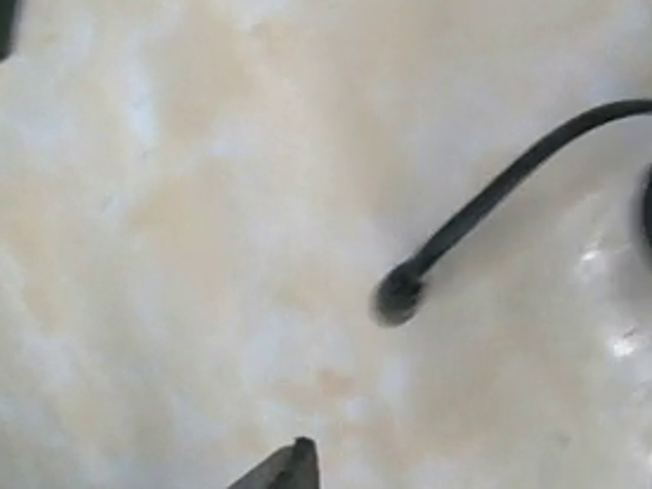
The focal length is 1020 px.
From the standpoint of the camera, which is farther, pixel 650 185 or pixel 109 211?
pixel 109 211

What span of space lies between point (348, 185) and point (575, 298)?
0.167 ft

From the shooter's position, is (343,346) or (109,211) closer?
(343,346)

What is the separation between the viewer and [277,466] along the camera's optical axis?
0.434 ft

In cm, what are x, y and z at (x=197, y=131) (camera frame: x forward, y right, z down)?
(22.2, -2.5, -2.3)

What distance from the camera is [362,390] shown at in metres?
0.21

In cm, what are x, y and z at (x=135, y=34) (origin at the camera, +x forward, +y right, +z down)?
(22.7, -3.8, -4.3)

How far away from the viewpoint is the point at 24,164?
0.882 ft

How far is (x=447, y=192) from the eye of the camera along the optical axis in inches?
7.14

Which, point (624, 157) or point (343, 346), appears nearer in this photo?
point (624, 157)

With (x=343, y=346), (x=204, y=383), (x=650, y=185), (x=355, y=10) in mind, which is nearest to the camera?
(x=650, y=185)

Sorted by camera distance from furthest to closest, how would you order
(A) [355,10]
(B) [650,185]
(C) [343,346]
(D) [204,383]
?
(D) [204,383] > (C) [343,346] > (A) [355,10] > (B) [650,185]

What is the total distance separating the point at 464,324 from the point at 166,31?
8.7cm

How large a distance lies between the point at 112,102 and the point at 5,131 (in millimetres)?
44

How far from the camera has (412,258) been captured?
19.0 cm

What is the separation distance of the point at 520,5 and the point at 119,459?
172 millimetres

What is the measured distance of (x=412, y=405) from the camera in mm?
201

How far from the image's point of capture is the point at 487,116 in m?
0.17

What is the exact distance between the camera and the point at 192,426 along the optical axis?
0.829 feet

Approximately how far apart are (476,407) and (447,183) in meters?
0.04

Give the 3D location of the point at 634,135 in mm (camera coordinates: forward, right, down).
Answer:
(154, 48, -17)

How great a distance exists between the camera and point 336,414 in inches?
8.54
